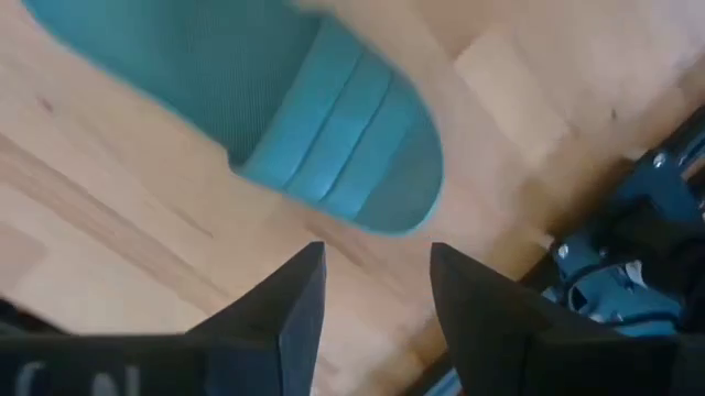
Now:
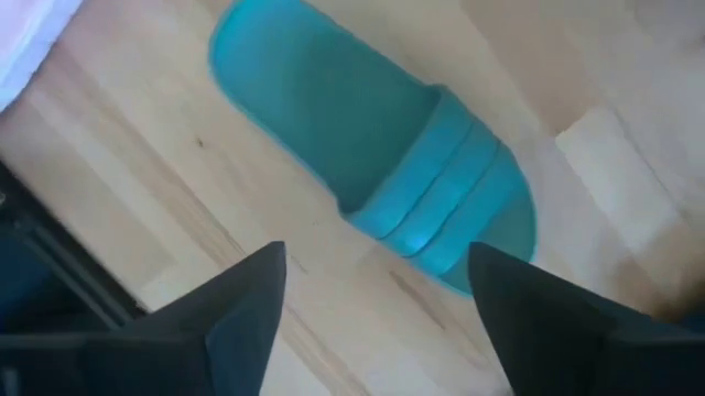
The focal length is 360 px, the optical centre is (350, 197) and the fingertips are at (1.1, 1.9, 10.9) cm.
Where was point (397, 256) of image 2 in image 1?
[305, 204]
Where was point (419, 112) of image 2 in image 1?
[302, 41]
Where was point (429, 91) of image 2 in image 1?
[310, 17]
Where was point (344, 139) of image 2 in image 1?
[220, 80]
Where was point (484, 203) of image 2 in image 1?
[386, 136]
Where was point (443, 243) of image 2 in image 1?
[349, 183]
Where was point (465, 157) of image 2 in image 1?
[357, 89]
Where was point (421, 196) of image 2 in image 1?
[315, 136]
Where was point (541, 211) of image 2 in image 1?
[447, 140]
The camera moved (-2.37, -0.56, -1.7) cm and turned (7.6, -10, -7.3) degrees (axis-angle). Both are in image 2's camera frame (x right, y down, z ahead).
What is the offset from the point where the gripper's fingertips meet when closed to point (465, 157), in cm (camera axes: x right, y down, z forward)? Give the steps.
In image 1: (357, 89)
Lens distortion: small
Corrected for the turn = (357, 89) rotated by (-7.6, 10, 7.3) degrees = (430, 143)
Disparity in x = 430 - 465 = -35 px
Pixels from centre = 430 - 350 = 80 px
Depth = (focal length * move right - pixels from centre * move ahead) / disparity = (360 * (-2.37) - 80 * (-1.7)) / (-35) = (-853.2 - (-136)) / (-35) = -717.2 / (-35) = 20.5 cm
Right of the camera = (x - centre x) * depth / focal length = (465 - 350) * 20.5 / 360 = 6.5 cm
Down from the camera = (y - centre y) * depth / focal length = (157 - 197) * 20.5 / 360 = -2.3 cm
Offset = (right, down, depth) - fingertips = (6.5, -2.3, 20.5) - (1.1, 1.9, 10.9) = (5.4, -4.2, 9.6) cm
If I closed now, would that point be between the fingertips? no
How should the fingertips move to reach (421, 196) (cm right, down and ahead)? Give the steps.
In image 1: (315, 136)
Lens distortion: small
Corrected for the turn = (315, 136) rotated by (-7.6, 10, 7.3) degrees = (383, 184)
Disparity in x = 383 - 421 = -38 px
Pixels from centre = 383 - 350 = 33 px
Depth = (focal length * move right - pixels from centre * move ahead) / disparity = (360 * (-2.37) - 33 * (-1.7)) / (-38) = (-853.2 - (-56.1)) / (-38) = -797.1 / (-38) = 21.0 cm
Right of the camera = (x - centre x) * depth / focal length = (421 - 350) * 21.0 / 360 = 4.1 cm
Down from the camera = (y - centre y) * depth / focal length = (196 - 197) * 21.0 / 360 = -0.1 cm
Offset = (right, down, depth) - fingertips = (4.1, -0.1, 21.0) - (1.1, 1.9, 10.9) = (3.0, -2.0, 10.1) cm
If I closed now, would that point be between the fingertips? no
